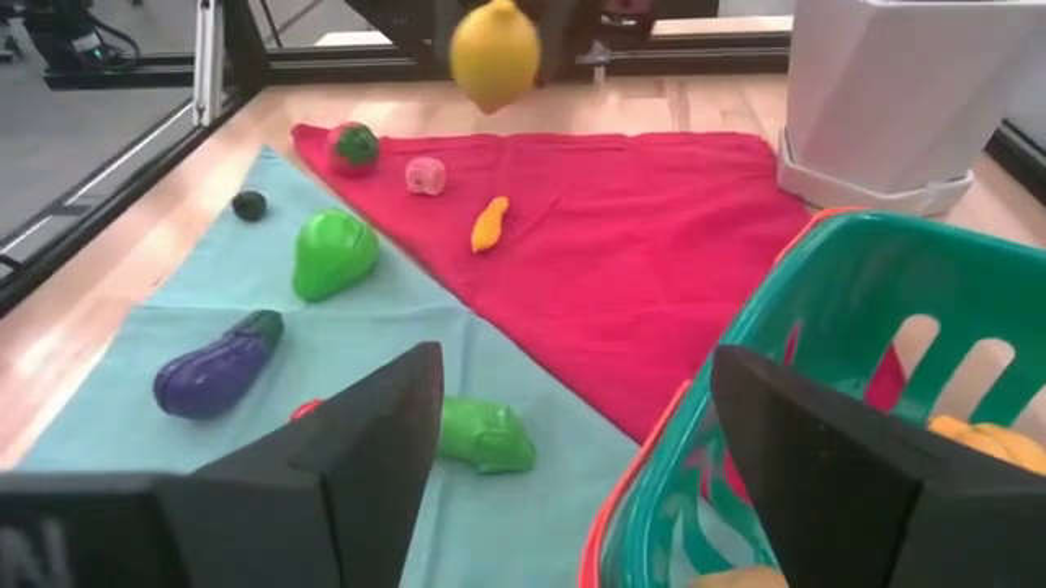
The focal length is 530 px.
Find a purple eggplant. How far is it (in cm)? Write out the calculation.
Pixel: (201, 384)
Opposite edges: (209, 344), (241, 397)
Span in pixels = √((241 - 209)² + (397 - 344)²) = 62 px
Actual span ≈ 3.3 cm
Depth = focal length × actual span / span in pixels = 530 × 3.3 / 62 = 28.2 cm
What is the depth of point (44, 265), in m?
0.398
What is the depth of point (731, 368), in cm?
9.9
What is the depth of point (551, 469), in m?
0.246
